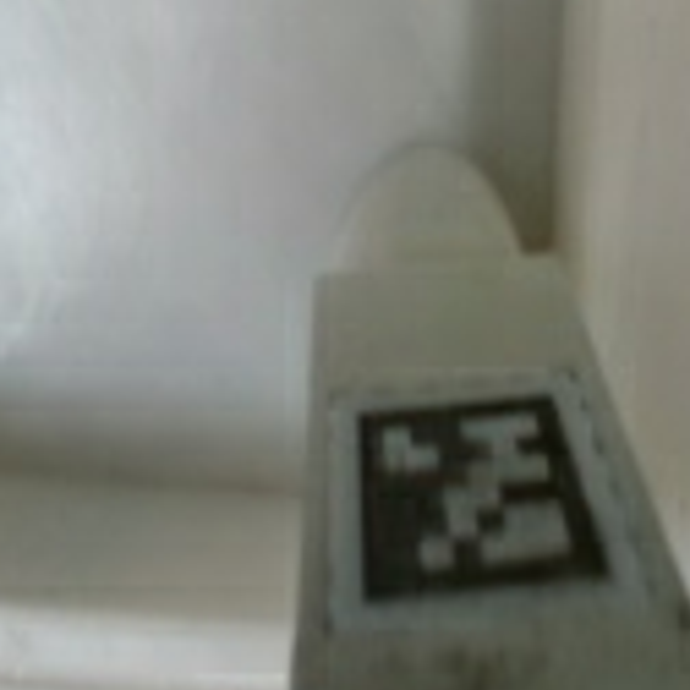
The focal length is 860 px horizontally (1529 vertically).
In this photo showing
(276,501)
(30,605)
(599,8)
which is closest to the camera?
(599,8)

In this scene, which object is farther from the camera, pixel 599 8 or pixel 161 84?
pixel 161 84

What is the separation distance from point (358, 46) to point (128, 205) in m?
0.04

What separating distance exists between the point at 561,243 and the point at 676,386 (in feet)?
0.08

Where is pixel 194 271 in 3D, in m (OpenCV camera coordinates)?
(-0.024, -0.007, 0.142)

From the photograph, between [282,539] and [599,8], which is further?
[282,539]

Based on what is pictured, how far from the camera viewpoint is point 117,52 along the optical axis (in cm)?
13.6

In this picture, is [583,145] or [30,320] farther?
[30,320]

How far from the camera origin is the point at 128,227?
141 mm

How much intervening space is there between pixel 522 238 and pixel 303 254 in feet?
0.12

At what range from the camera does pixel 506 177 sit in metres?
0.14

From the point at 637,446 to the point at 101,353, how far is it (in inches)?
3.36

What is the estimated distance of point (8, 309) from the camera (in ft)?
0.48

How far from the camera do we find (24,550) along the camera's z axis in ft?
0.45

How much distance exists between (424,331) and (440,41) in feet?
0.15

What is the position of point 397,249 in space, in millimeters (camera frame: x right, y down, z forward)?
(8, -8, 131)

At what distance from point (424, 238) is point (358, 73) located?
0.02 meters

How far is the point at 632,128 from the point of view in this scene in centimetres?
10.7

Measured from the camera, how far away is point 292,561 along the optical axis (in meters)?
0.14

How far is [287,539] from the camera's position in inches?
5.52

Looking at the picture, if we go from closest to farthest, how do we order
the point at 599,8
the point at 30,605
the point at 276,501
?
the point at 599,8 < the point at 30,605 < the point at 276,501

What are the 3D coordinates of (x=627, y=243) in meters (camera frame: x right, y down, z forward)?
(0.037, -0.007, 0.110)

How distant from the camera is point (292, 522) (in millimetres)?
143
